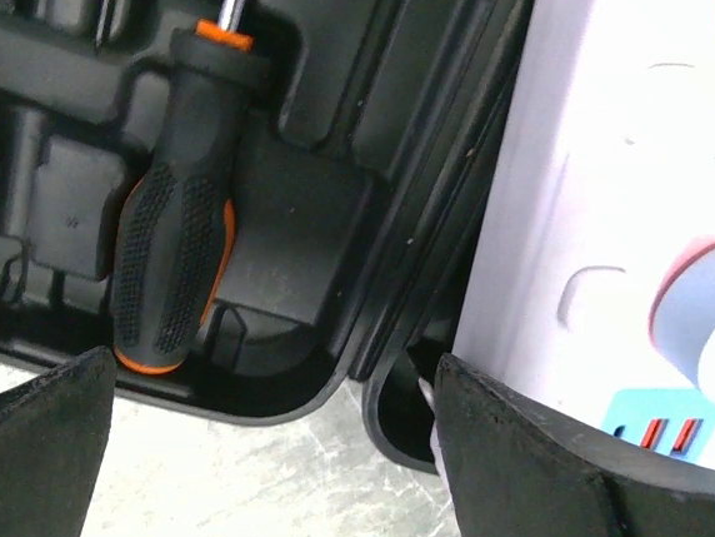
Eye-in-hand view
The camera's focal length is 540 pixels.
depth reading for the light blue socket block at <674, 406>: 138 mm.
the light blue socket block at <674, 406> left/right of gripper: Right.
